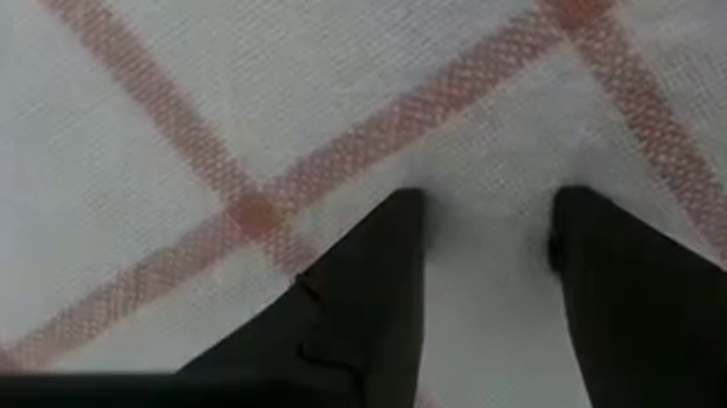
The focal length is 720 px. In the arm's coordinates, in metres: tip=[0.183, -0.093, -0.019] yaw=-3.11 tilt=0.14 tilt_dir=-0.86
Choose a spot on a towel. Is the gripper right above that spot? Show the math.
Towel: at (491, 175)
Going straight down, the gripper lands at: (501, 223)
Error right in the picture ≈ -0.002 m
Error up in the picture ≈ 0.010 m
Picture right, in the arm's axes = (cos(yaw), sin(yaw)) = (cos(-3.11), sin(-3.11)) = (-1.000, -0.032)
Picture up, in the arm's axes = (-sin(yaw), cos(yaw)) = (0.032, -1.000)
Move = error right × picture right + error up × picture up = -0.002 × (-1.000, -0.032) + 0.010 × (0.032, -1.000) = (0.002, -0.010) m
Target = tip + move = (0.183, -0.093) + (0.002, -0.010) = (0.185, -0.103) m
Length of the move = √(0.002² + (-0.010)²) = 0.010 m
Lined up (within 0.02 m)? 0.010 < 0.02, so yes
